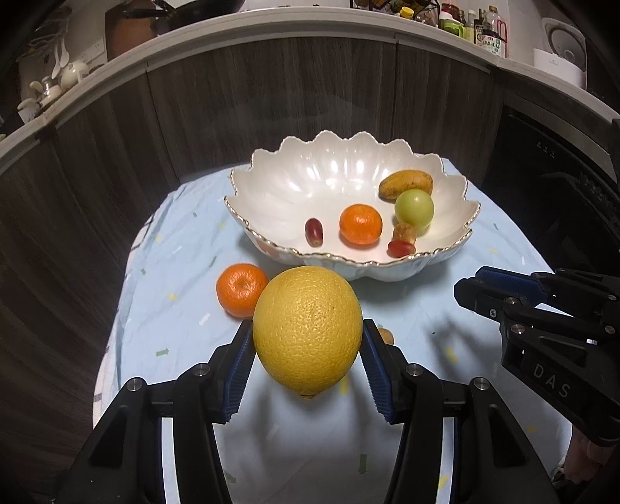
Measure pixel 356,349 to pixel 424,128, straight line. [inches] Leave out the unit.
27.3

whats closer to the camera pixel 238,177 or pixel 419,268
pixel 419,268

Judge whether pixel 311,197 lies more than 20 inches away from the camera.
no

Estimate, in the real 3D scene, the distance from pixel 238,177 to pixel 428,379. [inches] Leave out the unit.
10.6

